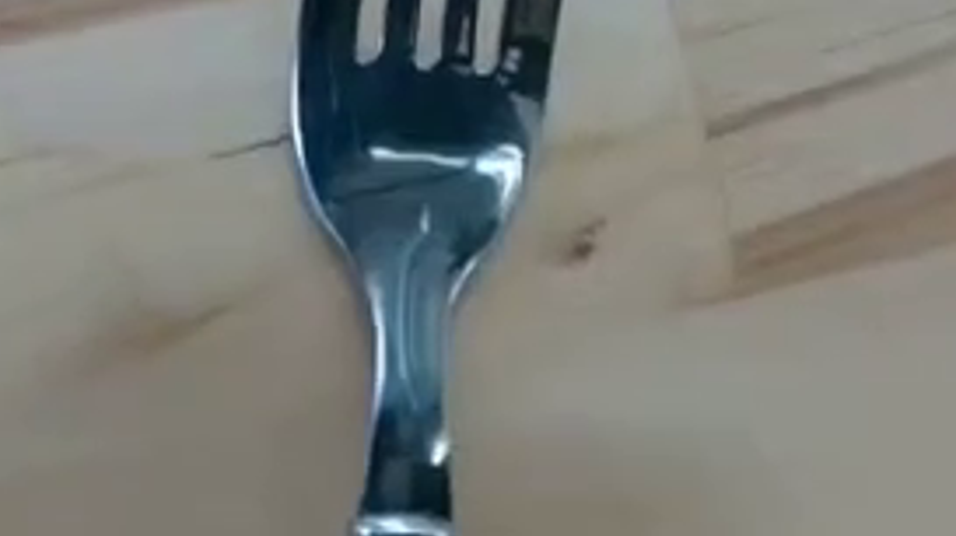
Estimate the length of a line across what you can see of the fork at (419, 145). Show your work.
Real size ≈ 2.3 cm
Edges: (297, 128), (529, 162)
Size in the image = sqrt((529 - 297)^2 + (162 - 128)^2) = 234 px
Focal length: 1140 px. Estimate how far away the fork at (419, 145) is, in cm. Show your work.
Distance from the camera = focal length * real size / size in the image = 1140 * 2.3 / 234 = 11.2 cm
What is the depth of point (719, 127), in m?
0.115
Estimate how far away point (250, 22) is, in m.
0.110
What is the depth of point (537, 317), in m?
0.113
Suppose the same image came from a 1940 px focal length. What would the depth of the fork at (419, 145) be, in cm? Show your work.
Distance from the camera = focal length * real size / size in the image = 1940 * 2.3 / 234 = 19.1 cm
